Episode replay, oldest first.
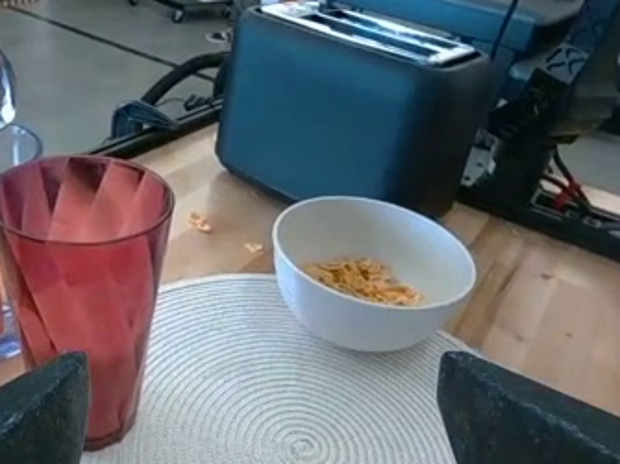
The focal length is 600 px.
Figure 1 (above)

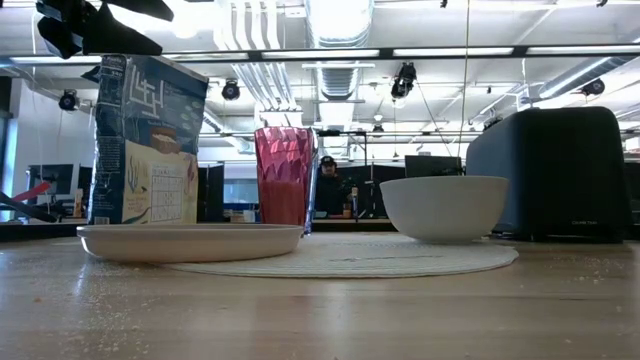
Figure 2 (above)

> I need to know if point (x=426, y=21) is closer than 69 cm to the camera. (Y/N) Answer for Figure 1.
N.
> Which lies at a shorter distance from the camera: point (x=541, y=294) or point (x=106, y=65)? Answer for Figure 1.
Point (x=541, y=294).
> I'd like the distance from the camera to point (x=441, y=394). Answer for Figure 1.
11.2 cm.
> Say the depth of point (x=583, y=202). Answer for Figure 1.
70.3 cm.
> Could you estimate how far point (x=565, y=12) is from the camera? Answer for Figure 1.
106.9 cm.
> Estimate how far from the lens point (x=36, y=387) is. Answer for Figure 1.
8.1 cm.
